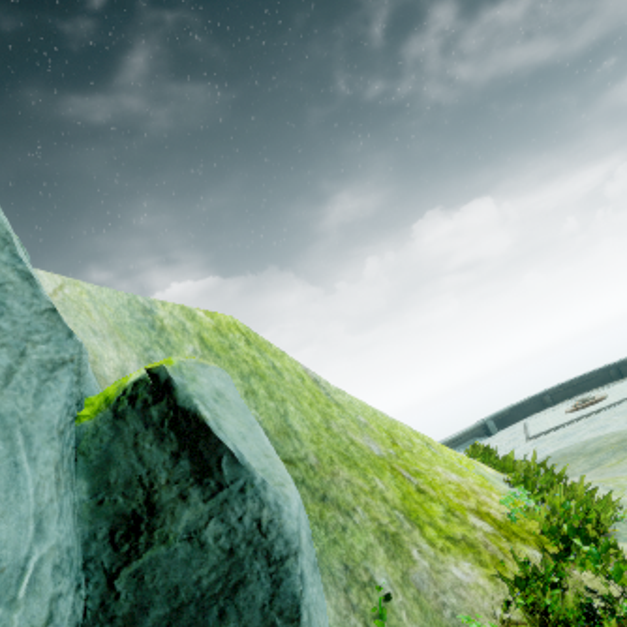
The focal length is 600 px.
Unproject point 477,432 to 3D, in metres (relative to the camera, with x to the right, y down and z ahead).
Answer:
(8.42, 5.94, 29.93)

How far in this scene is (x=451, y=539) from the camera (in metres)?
5.35

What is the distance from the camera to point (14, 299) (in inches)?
132

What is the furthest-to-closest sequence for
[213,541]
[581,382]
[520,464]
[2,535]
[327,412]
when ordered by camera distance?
[581,382]
[520,464]
[327,412]
[213,541]
[2,535]

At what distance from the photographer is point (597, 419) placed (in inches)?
840

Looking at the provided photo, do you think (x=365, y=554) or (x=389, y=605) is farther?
(x=365, y=554)

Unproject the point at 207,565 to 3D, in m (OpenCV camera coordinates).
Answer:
(-0.52, 1.29, 3.29)

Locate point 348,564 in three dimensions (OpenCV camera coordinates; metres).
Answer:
(0.31, 1.97, 4.91)

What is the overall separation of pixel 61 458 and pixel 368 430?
373 cm

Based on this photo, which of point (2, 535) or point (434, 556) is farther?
point (434, 556)

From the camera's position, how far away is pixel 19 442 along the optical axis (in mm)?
3111

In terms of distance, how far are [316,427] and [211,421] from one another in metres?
2.62

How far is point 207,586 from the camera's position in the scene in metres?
3.25

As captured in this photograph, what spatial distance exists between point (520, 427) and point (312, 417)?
24.9 metres

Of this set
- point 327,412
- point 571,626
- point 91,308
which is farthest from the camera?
point 327,412

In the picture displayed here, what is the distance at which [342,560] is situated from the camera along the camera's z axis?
4.94 meters

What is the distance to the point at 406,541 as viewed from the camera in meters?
5.13

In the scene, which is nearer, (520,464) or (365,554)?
(365,554)

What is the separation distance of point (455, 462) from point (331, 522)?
230 centimetres

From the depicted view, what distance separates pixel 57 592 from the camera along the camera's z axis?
3.00 metres

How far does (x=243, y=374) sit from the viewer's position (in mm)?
6242

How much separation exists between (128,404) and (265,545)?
1.10m

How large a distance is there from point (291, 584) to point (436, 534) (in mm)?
2425
